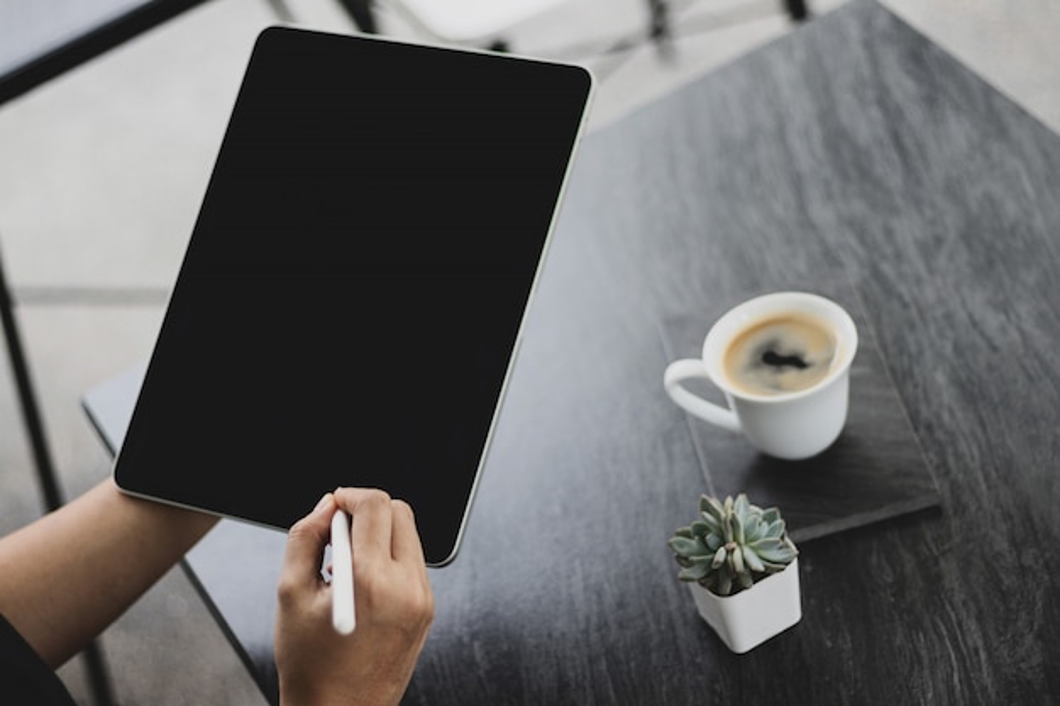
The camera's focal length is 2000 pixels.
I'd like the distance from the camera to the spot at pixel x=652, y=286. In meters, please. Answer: about 1.297 meters
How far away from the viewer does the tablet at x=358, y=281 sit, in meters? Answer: about 1.132 meters
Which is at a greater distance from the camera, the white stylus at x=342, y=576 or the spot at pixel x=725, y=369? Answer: the spot at pixel x=725, y=369
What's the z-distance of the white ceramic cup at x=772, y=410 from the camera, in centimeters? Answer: about 110.6 centimeters
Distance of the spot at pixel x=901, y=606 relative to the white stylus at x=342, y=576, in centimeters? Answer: about 30.6 centimeters
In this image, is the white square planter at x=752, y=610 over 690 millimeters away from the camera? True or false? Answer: true
